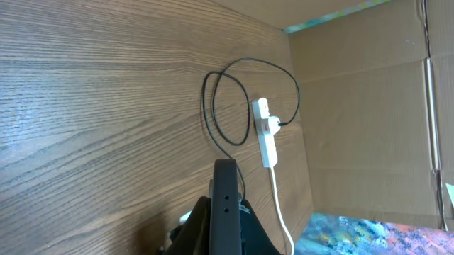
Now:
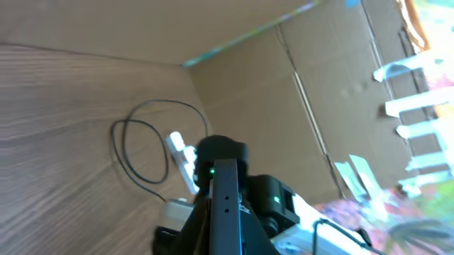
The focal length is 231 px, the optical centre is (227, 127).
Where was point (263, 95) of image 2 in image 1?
[371, 81]
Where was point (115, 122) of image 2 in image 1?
[211, 72]
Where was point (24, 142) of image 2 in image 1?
[133, 68]
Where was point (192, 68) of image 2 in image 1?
[293, 35]
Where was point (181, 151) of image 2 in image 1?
[266, 120]
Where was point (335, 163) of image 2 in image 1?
[447, 185]
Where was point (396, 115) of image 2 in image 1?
out of view
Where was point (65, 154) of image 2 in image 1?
[163, 90]
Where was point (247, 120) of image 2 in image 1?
[343, 105]
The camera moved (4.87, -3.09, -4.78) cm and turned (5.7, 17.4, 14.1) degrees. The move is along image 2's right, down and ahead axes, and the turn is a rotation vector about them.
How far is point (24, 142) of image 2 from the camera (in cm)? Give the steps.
Match in image 1: (133, 68)
Lens distortion: small
With the camera's turn undone = (133, 68) rotated by (-5.7, -17.4, -14.1) degrees = (28, 121)
Disparity in y = 121 - 142 = -21 px
Pixels from centre = 121 - 127 = -6 px
Depth = (focal length · move down - pixels from centre · move ahead) / disparity = (231 · (-3.09) - (-6) · (-4.78)) / (-21) = (-713.79 - 28.68) / (-21) = -742.47 / (-21) = 35.4 cm
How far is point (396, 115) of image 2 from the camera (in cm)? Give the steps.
Match in image 1: out of view, so can't triangulate
Depth ≈ 89.5 cm
